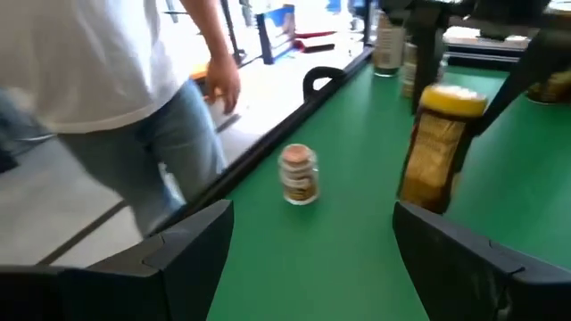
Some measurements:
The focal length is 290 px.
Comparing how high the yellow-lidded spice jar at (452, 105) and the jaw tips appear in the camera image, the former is higher.
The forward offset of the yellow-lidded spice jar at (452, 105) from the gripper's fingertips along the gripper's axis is 128 millimeters.
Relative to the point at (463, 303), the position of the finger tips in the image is higher.
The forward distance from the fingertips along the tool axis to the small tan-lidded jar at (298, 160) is 179 millimeters.
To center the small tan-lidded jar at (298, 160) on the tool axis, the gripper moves 1 millimeter left and 41 millimeters down.
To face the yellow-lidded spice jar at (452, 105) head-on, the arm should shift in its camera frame up.
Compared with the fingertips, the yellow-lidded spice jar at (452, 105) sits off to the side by 116 millimeters right.
